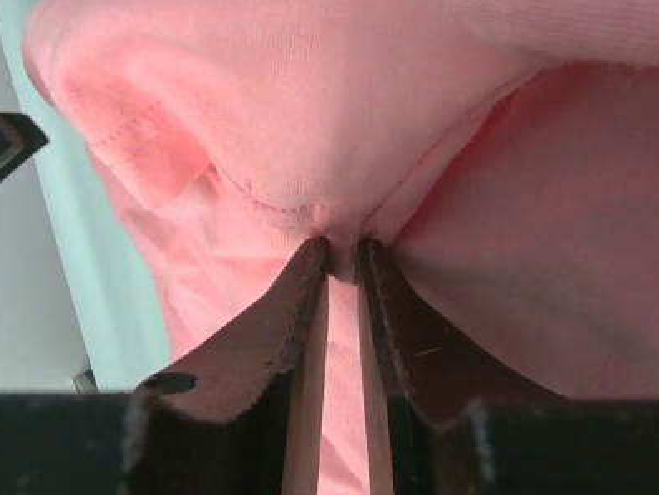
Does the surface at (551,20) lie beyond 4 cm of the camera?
yes
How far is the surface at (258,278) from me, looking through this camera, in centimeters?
20.3 cm
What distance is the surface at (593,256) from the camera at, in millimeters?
119 mm
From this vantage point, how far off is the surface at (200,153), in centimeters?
20.8 cm
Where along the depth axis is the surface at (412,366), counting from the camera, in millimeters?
83 mm
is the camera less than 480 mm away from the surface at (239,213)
yes
